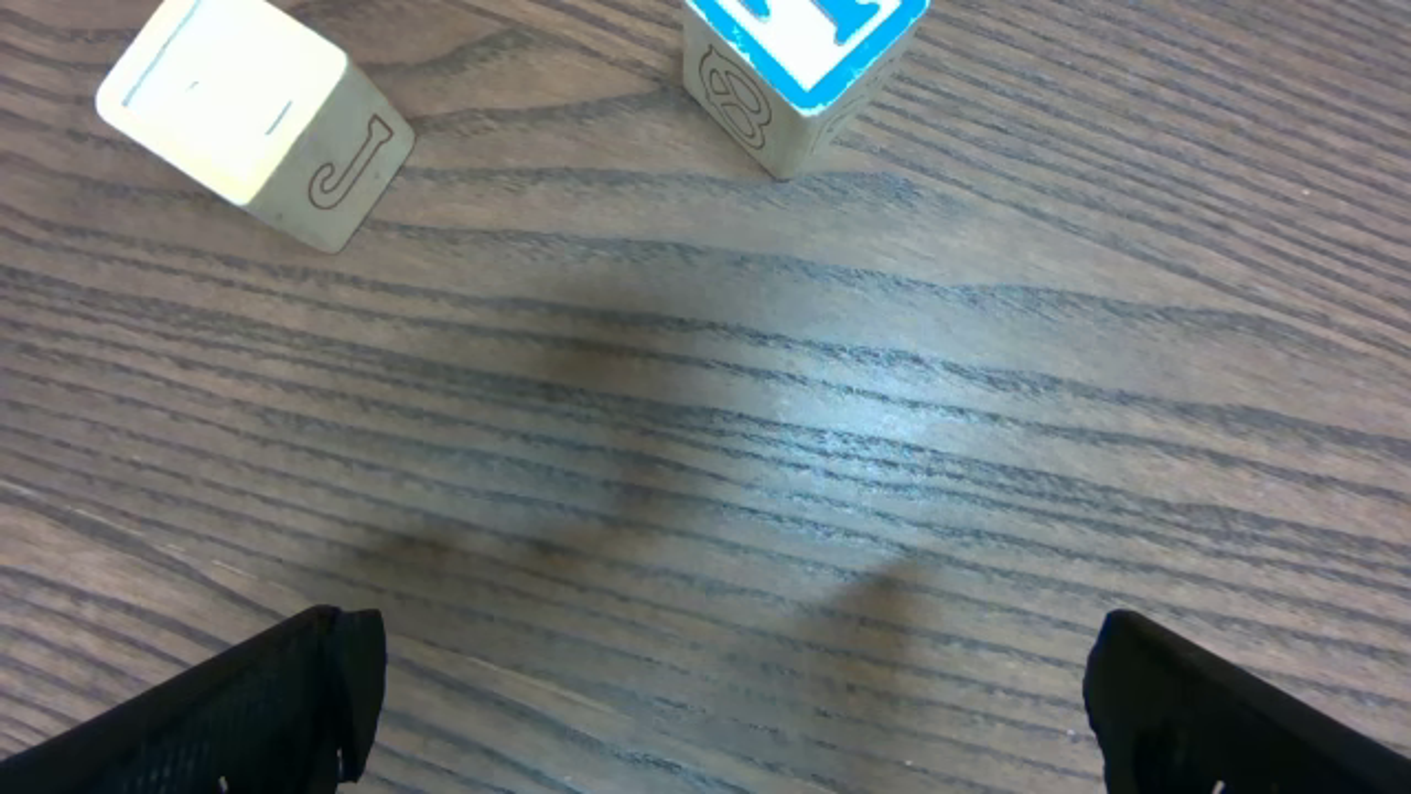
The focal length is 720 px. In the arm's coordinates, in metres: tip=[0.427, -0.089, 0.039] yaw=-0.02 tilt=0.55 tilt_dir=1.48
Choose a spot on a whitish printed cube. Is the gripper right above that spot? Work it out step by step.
Whitish printed cube: at (232, 89)
Spot straight below the gripper: (691, 590)
Offset right in the image ~ -0.076 m
Offset up in the image ~ 0.085 m
Image right, in the arm's axes = (cos(yaw), sin(yaw)) = (cos(-0.02), sin(-0.02)) = (1.000, -0.020)
Image up, in the arm's axes = (-sin(yaw), cos(yaw)) = (0.020, 1.000)
Move = offset right * image right + offset up * image up = -0.076 * (1.000, -0.020) + 0.085 * (0.020, 1.000) = (-0.074, 0.087) m
Target = tip + move = (0.427, -0.089) + (-0.074, 0.087) = (0.353, -0.002) m
Length of the move = sqrt((-0.074)**2 + 0.087**2) = 0.114 m
Lined up (within 0.02 m)? 0.114 >= 0.02, so no
